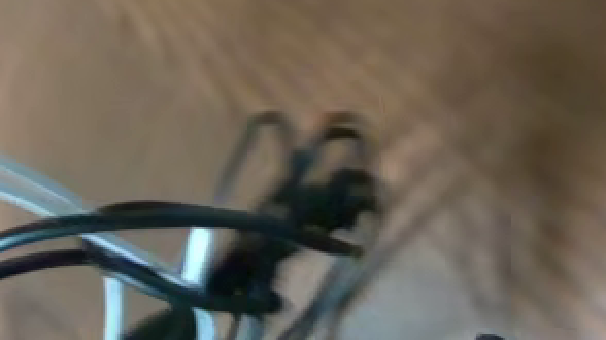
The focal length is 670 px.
camera to point (145, 159) distance pls
Answer in mm. Roughly is fine. Answer in JSON.
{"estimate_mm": 413}
Point (198, 21) — depth? Answer in mm. Roughly is fine. Answer in JSON.
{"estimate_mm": 405}
Would you say point (524, 46) is behind point (297, 56), depth-wise, from the camera's view? Answer in JSON.
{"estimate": false}
distance camera point (165, 192)
Answer in mm. Roughly is fine. Answer in JSON.
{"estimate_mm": 399}
Estimate the distance from the camera to point (324, 54). Answer in mm. Roughly is fine. Answer in JSON.
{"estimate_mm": 347}
What depth would a depth sensor at the camera report for point (334, 155)? Answer in mm. Roughly is fine. Answer in JSON.
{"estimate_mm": 333}
Measure how far point (145, 159) and point (334, 155) are from each other. Answer in mm. Roughly is fine. Answer in JSON.
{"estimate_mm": 140}
